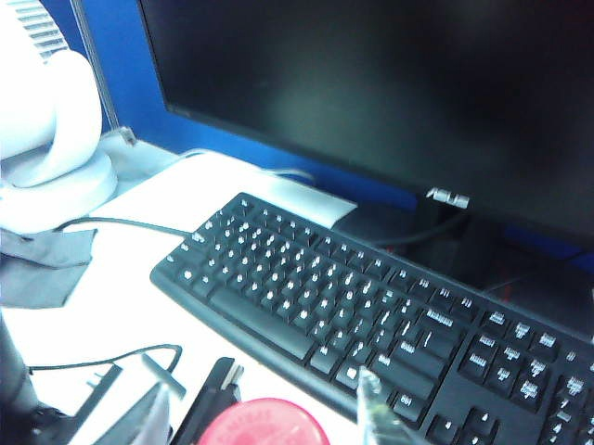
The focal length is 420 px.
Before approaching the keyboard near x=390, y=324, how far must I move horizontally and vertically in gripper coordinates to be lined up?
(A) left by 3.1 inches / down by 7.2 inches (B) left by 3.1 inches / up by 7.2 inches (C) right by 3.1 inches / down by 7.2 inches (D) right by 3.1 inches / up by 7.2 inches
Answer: (C)
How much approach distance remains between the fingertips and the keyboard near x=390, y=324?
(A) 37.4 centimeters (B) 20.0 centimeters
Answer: (B)
